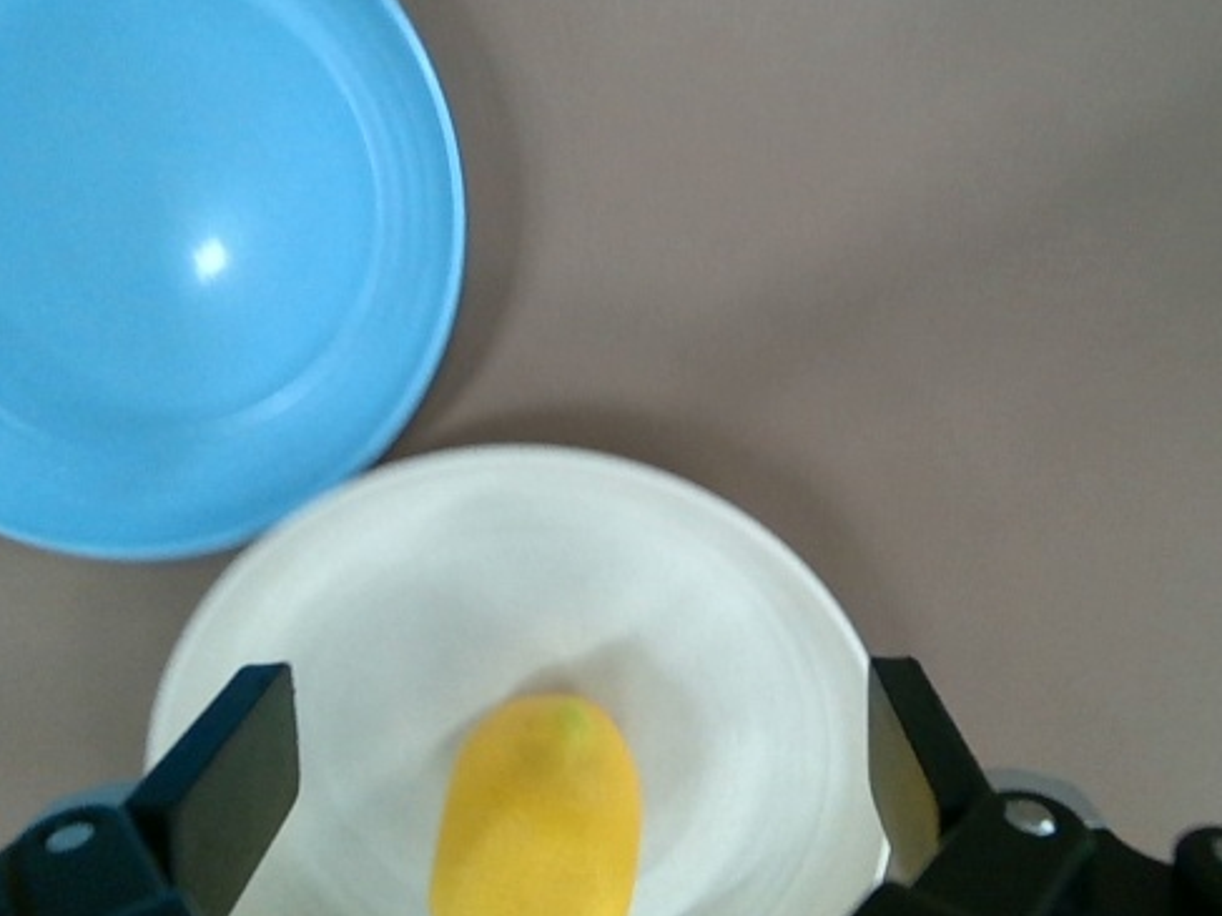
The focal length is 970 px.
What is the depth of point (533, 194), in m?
0.287
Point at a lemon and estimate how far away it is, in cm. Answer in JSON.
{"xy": [543, 806], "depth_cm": 25.3}
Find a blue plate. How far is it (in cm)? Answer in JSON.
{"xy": [151, 229], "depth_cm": 27.6}
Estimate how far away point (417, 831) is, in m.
0.311
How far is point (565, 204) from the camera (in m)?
0.288
